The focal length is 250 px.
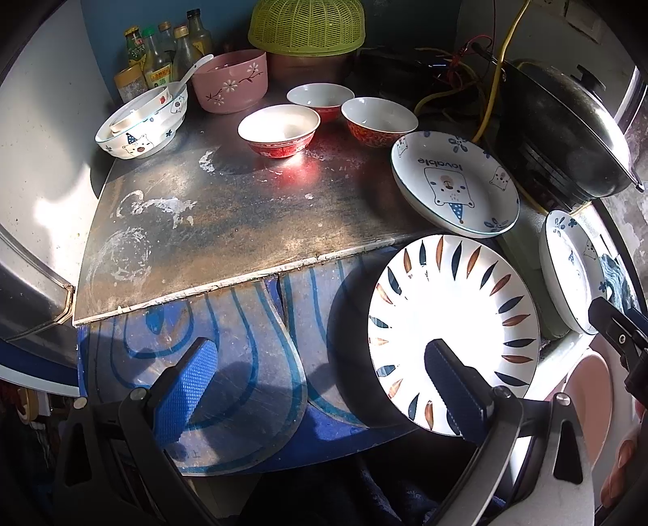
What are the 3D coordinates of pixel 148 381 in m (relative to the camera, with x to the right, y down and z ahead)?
(-0.181, 0.116, 0.192)

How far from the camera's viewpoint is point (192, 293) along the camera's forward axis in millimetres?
236

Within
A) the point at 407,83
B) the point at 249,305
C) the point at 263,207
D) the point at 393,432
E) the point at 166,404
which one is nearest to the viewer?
the point at 166,404

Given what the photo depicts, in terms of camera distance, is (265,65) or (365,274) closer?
(365,274)

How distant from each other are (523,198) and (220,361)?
0.47m

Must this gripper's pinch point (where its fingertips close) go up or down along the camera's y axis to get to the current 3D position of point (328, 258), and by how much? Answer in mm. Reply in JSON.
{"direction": "up", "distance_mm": 46}

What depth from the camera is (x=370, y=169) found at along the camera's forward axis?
12.39 inches

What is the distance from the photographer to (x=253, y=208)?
280 mm

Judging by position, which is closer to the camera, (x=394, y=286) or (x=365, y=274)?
(x=394, y=286)

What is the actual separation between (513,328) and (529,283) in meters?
0.07

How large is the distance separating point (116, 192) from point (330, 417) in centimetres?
46.4

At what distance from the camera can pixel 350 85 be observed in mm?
453

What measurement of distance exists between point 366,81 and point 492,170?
0.35 metres

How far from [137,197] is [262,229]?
0.23 m

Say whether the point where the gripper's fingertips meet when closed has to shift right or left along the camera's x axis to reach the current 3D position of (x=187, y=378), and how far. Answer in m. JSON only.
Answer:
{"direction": "left", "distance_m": 0.053}

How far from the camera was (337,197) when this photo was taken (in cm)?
28.9

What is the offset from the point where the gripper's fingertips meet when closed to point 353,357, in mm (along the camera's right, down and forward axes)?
(27, 43, 82)

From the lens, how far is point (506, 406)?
5.6 centimetres

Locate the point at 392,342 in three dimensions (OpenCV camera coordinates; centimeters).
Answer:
(6.2, 6.5, 21.1)

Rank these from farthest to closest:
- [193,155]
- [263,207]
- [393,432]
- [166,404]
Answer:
[193,155] → [263,207] → [393,432] → [166,404]

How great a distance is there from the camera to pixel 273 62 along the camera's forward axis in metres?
0.36

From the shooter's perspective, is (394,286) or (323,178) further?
(323,178)

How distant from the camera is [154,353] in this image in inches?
8.15

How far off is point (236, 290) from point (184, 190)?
17.8 cm

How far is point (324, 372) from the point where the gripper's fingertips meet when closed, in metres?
0.09

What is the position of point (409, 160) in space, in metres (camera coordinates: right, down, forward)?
(0.118, -0.151, 0.305)

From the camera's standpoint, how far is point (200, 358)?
0.10 metres
